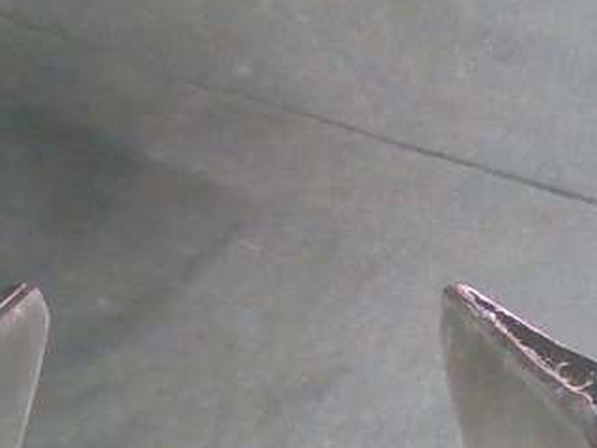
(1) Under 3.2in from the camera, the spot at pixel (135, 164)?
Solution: No
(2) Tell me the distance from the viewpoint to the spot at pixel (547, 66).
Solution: 222mm
